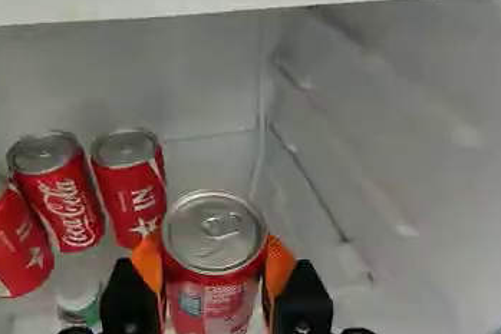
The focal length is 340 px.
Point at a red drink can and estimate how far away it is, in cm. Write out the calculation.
Pixel: (213, 314)
Edges: (165, 271), (261, 271)
Size in the image = 261 - 165 = 96 px
Physical size ≈ 4.0 cm
Distance from the camera = focal length * physical size / size in the image = 340 * 4.0 / 96 = 14.2 cm
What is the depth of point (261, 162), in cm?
51.3
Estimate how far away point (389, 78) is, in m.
0.24
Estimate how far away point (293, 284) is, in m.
0.14
